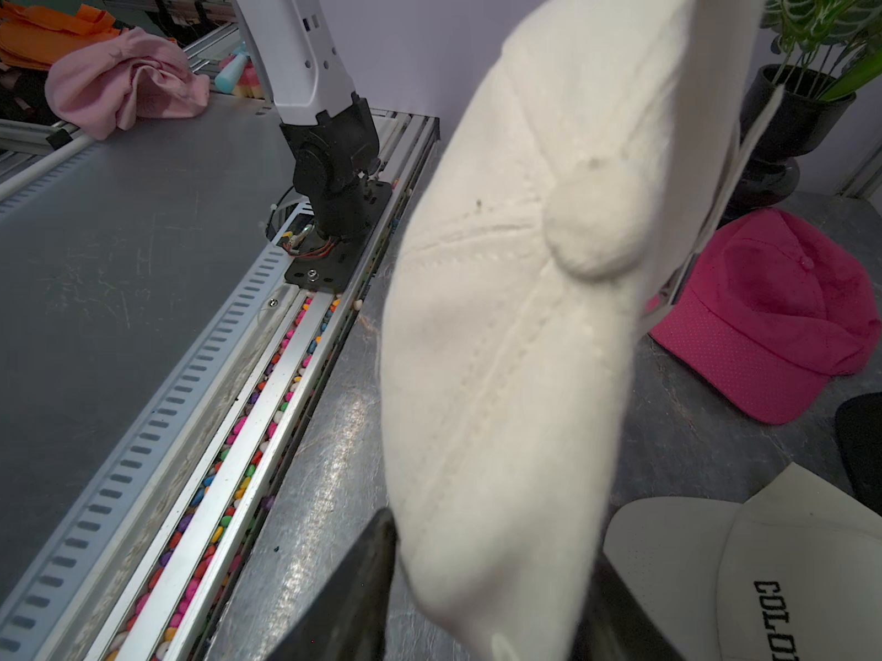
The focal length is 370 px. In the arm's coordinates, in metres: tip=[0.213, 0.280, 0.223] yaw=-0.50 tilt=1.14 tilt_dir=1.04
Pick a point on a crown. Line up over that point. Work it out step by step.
Crown: pixel (511, 343)
Spot straight below the gripper: (456, 600)
Offset right in the picture ≈ 0.004 m
Offset up in the picture ≈ 0.016 m
Picture right, in the arm's axes = (cos(yaw), sin(yaw)) = (cos(-0.50), sin(-0.50)) = (0.878, -0.479)
Picture up, in the arm's axes = (-sin(yaw), cos(yaw)) = (0.479, 0.878)
Move = offset right * picture right + offset up * picture up = 0.004 * (0.878, -0.479) + 0.016 * (0.479, 0.878) = (0.011, 0.012) m
New position = tip + move = (0.213, 0.280) + (0.011, 0.012) = (0.224, 0.292) m
Length of the move = sqrt(0.011^2 + 0.012^2) = 0.016 m
Lined up to begin with (within 0.02 m)? 0.016 < 0.02, so yes
